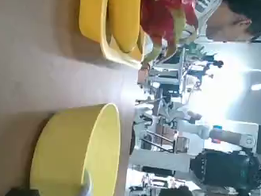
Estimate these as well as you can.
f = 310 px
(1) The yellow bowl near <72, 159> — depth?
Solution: ~21.1 cm
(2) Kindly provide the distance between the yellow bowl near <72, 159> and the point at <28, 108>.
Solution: ~4.9 cm
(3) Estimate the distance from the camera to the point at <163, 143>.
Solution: ~577.8 cm
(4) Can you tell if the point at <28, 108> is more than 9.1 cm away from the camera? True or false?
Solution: true
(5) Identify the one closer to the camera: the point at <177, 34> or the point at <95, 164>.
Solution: the point at <95, 164>
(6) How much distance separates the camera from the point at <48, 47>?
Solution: ~24.1 cm
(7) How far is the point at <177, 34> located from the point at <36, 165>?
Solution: ~25.3 cm
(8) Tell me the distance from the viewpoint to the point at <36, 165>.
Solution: ~22.3 cm
